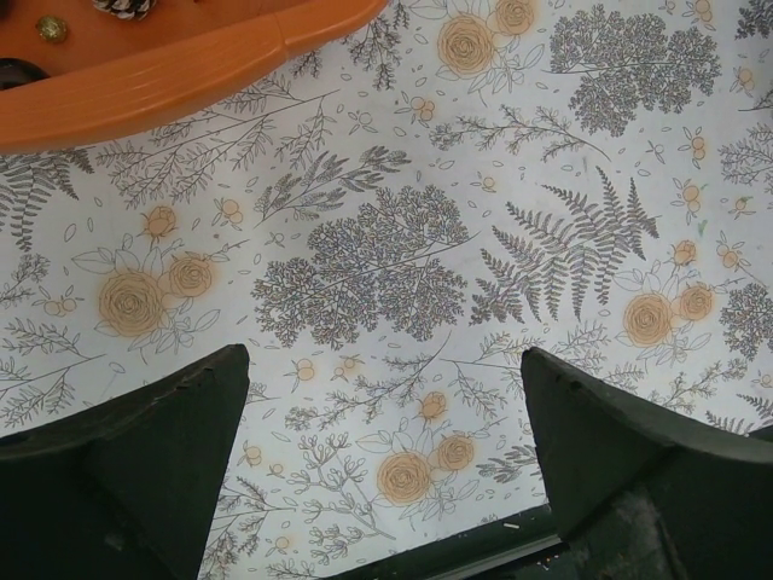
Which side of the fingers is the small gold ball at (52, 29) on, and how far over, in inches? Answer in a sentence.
Compared with the fingertips, the small gold ball at (52, 29) sits off to the side by 7.6 inches to the left.
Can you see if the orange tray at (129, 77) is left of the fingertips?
Yes.
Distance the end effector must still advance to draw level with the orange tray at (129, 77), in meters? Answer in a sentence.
The forward offset of the orange tray at (129, 77) from the gripper's fingertips along the tool axis is 0.109 meters.
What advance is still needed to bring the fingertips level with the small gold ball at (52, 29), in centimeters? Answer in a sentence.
In the pointing direction, the distance still to close between the jaws and the small gold ball at (52, 29) is 20.9 centimeters.
